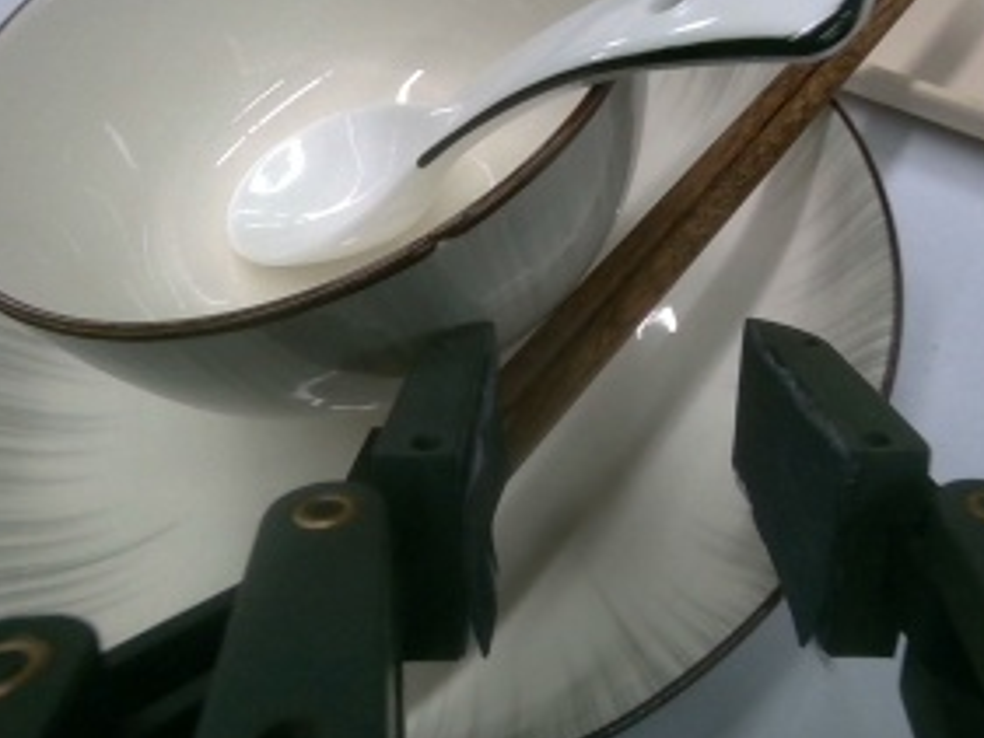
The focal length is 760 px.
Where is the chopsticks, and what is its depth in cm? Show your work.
Pixel: (681, 215)
Edge pixels: (705, 156), (750, 194)
Size in pixels = sqrt((750 - 705)^2 + (194 - 156)^2) = 59 px
Physical size ≈ 1.1 cm
Depth = focal length * physical size / size in pixels = 760 * 1.1 / 59 = 14.2 cm
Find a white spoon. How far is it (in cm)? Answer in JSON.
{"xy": [506, 89], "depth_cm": 10.5}
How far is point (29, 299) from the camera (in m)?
0.11
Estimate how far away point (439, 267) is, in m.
0.09
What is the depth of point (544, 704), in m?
0.12
